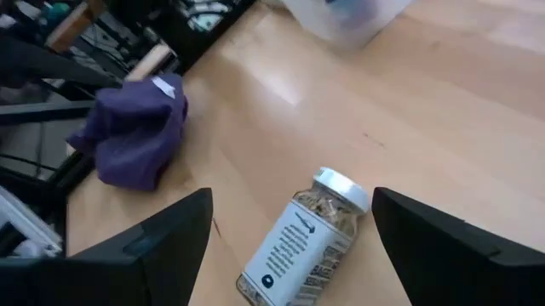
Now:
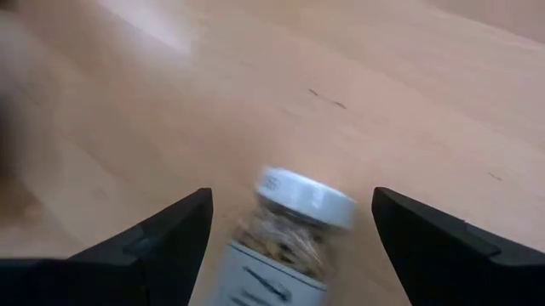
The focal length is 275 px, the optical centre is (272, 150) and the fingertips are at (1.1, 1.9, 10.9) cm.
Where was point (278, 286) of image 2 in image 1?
[310, 223]
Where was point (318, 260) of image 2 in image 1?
[336, 217]
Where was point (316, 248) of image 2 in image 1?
[337, 212]
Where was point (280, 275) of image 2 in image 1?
[312, 219]
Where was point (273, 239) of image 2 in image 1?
[314, 202]
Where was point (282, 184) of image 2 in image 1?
[326, 174]
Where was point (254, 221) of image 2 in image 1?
[306, 192]
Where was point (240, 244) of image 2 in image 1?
[296, 201]
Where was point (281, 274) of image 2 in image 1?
[313, 218]
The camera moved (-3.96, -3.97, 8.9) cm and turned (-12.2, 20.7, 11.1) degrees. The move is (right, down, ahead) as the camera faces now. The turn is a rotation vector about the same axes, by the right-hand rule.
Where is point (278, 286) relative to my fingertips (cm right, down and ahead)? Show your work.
Match in image 1: (310, 223)
Lens distortion: small
Without the rotation = (310, 223) rotated by (12.2, -20.7, -11.1) degrees = (218, 164)
Disparity in y = 164 - 286 = -122 px
Pixels from centre = 164 - 150 = 14 px
Depth = (focal length * move down - pixels from centre * move ahead) / disparity = (275 * (-3.97) - 14 * 8.9) / (-122) = (-1091.75 - 124.6) / (-122) = -1216.35 / (-122) = 10.0 cm
Right of the camera = (x - centre x) * depth / focal length = (278 - 272) * 10.0 / 275 = 0.2 cm
Down from the camera = (y - centre y) * depth / focal length = (286 - 150) * 10.0 / 275 = 4.9 cm
Offset = (right, down, depth) - fingertips = (0.2, 4.9, 10.0) - (1.1, 1.9, 10.9) = (-0.9, 3.0, -0.9) cm
Between the fingers? no
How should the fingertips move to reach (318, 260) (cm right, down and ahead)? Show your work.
Match in image 1: (336, 217)
Lens distortion: small
Without the rotation = (336, 217) rotated by (12.2, -20.7, -11.1) degrees = (241, 153)
Disparity in y = 153 - 260 = -107 px
Pixels from centre = 153 - 150 = 3 px
Depth = (focal length * move down - pixels from centre * move ahead) / disparity = (275 * (-3.97) - 3 * 8.9) / (-107) = (-1091.75 - 26.7) / (-107) = -1118.45 / (-107) = 10.5 cm
Right of the camera = (x - centre x) * depth / focal length = (318 - 272) * 10.5 / 275 = 1.8 cm
Down from the camera = (y - centre y) * depth / focal length = (260 - 150) * 10.5 / 275 = 4.2 cm
Offset = (right, down, depth) - fingertips = (1.8, 4.2, 10.5) - (1.1, 1.9, 10.9) = (0.7, 2.3, -0.4) cm
Between the fingers? no
